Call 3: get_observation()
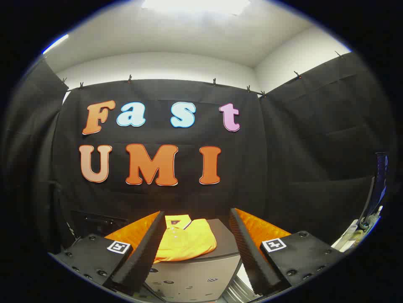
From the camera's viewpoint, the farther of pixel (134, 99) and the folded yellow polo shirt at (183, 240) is pixel (134, 99).
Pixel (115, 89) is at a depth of 98.5cm.
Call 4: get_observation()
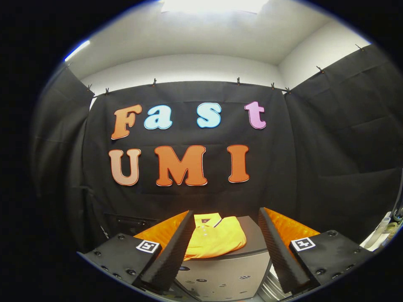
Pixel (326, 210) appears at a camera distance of 59.2cm.
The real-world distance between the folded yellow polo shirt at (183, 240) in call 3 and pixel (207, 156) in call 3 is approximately 78.3cm.
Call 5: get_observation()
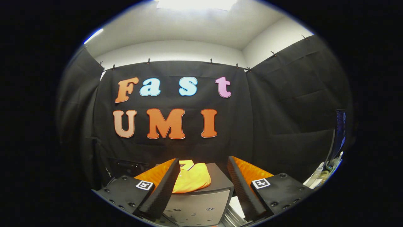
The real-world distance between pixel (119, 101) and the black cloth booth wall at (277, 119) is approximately 174.7cm.
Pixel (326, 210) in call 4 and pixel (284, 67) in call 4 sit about 231.4cm from each other.
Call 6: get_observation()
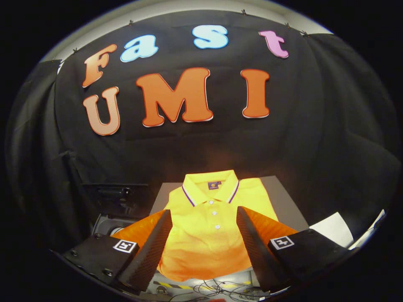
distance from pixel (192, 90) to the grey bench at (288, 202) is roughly 69.7cm
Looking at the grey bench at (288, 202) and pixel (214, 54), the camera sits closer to the grey bench at (288, 202).
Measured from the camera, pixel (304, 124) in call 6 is 72.5cm away.
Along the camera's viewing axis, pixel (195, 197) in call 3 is 99.6cm out.
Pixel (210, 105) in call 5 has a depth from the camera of 112.5cm.
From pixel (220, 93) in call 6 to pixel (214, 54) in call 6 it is 29.0cm.
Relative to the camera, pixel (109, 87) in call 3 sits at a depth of 96.9cm.
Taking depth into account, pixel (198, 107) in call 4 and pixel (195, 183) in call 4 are 74.7cm apart.
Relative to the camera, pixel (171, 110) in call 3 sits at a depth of 109.2cm.
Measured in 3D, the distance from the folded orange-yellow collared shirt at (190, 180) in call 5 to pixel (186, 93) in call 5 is 95.7cm.
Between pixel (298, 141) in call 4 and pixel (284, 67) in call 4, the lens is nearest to pixel (298, 141) in call 4.
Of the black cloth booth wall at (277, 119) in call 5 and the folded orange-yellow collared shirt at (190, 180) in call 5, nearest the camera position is the folded orange-yellow collared shirt.
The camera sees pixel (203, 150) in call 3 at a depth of 108.3cm.
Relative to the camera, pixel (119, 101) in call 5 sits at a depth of 84.0cm.
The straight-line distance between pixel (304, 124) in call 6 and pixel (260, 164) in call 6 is 46.8cm.
